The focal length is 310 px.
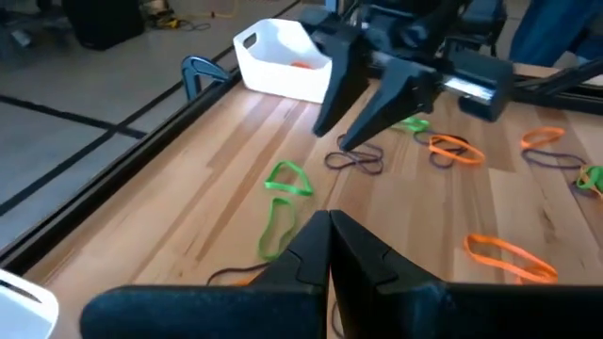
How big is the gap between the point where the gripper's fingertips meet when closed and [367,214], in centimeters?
22.6

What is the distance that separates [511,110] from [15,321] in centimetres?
64.7

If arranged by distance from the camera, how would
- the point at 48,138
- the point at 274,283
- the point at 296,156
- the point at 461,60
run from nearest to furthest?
the point at 274,283
the point at 461,60
the point at 296,156
the point at 48,138

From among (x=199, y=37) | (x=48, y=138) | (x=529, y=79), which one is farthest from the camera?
(x=199, y=37)

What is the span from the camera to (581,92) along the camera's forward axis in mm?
509

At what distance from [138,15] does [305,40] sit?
133.06 inches

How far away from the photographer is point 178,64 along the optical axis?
2655mm

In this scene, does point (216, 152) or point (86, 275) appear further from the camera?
point (216, 152)

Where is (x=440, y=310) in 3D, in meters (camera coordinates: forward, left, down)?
(0.037, -0.017, 0.017)

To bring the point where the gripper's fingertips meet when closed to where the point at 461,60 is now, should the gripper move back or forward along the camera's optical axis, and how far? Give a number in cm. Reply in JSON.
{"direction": "forward", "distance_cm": 8.4}

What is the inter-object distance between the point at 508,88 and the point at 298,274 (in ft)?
0.640

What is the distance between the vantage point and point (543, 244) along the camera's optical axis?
300 mm

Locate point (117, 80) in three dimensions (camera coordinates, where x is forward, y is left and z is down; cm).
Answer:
(241.0, 148.4, -73.1)

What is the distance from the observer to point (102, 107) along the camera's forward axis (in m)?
2.099

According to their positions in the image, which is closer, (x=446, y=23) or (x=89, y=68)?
(x=446, y=23)

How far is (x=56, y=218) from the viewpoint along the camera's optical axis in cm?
28.8

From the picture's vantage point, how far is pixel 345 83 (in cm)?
25.1

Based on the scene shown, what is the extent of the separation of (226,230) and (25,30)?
3.807m

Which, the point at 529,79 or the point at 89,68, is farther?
the point at 89,68

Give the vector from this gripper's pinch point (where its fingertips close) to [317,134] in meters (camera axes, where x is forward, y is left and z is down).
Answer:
(0.148, -0.002, -0.051)

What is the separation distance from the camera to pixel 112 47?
293.3cm

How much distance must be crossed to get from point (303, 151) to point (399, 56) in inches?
7.83

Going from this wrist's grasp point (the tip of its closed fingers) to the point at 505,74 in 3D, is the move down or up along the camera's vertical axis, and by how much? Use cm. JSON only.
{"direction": "up", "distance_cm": 7.7}

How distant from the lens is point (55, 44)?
2.914 meters

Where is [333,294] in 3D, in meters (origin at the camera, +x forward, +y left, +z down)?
(0.258, -0.025, 0.104)

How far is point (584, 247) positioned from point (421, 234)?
0.159 m

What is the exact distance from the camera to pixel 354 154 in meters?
0.400
